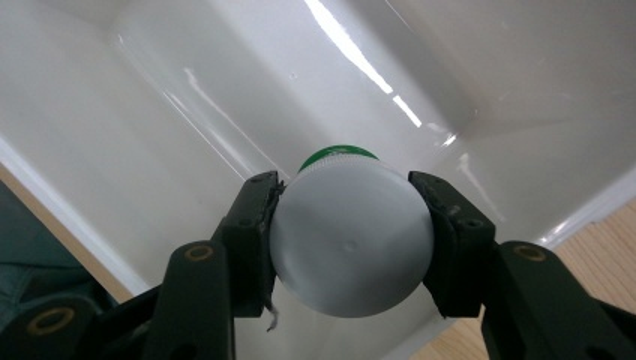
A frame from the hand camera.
Prompt: depth of the white plastic bin at column 186, row 83
Response: 223 millimeters

Prompt: depth of the spot at pixel column 110, row 96
Response: 180 millimeters

Prompt: depth of the white round bottle at column 350, row 225
Response: 80 millimeters

Prompt: depth of the spot at pixel column 68, row 23
Response: 191 millimeters

Prompt: depth of the spot at pixel column 510, row 18
Response: 149 millimeters

Prompt: depth of the spot at pixel column 48, row 140
Response: 122 millimeters

